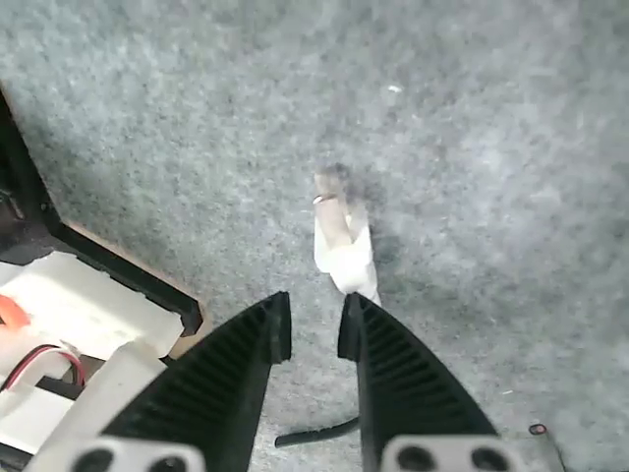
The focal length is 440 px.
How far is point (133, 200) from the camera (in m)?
0.145
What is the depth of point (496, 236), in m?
0.118
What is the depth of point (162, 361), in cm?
17.2
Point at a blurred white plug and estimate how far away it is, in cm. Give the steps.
Location: (344, 241)
Opposite edges: (313, 241), (370, 232)
Size in pixels = √((370 - 313)² + (241 - 232)²) = 58 px
Actual size ≈ 1.8 cm
Depth = focal length × actual size / size in pixels = 440 × 1.8 / 58 = 13.7 cm
